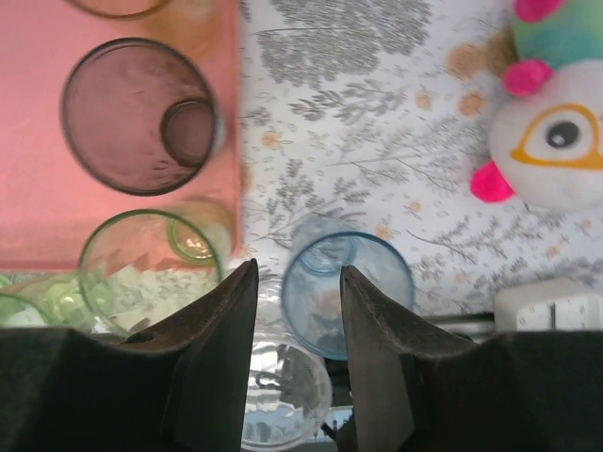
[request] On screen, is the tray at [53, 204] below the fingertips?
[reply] Nope
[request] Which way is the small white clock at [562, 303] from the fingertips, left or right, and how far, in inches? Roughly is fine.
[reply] 10in right
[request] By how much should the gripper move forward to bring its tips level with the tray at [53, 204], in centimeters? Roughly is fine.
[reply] 15cm
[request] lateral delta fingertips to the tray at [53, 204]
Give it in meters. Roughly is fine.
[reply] 0.23m left
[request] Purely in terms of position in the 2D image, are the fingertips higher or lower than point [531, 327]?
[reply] Higher
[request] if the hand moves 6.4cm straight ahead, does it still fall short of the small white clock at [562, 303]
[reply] Yep
